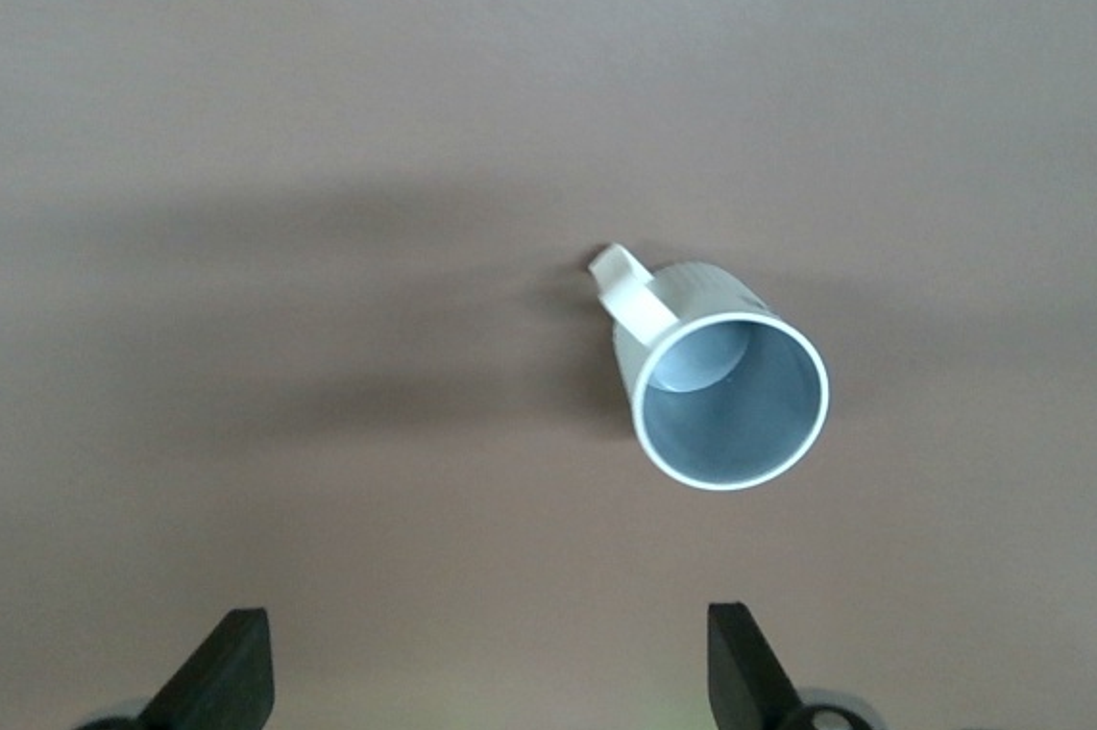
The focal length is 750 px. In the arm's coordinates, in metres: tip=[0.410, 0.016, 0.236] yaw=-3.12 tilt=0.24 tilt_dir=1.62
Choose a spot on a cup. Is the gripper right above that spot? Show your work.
Cup: at (725, 385)
Going straight down, the gripper lands at: (510, 299)
Offset right in the picture ≈ 0.111 m
Offset up in the picture ≈ -0.042 m
Picture right, in the arm's axes = (cos(yaw), sin(yaw)) = (cos(-3.12), sin(-3.12)) = (-1.000, -0.022)
Picture up, in the arm's axes = (-sin(yaw), cos(yaw)) = (0.022, -1.000)
Move = offset right × picture right + offset up × picture up = 0.111 × (-1.000, -0.022) + (-0.042) × (0.022, -1.000) = (-0.112, 0.040) m
New position = tip + move = (0.410, 0.016) + (-0.112, 0.040) = (0.298, 0.056) m
Length of the move = √((-0.112)² + 0.040²) = 0.119 m
Lined up (within 0.02 m)? 0.119 ≥ 0.02, so no
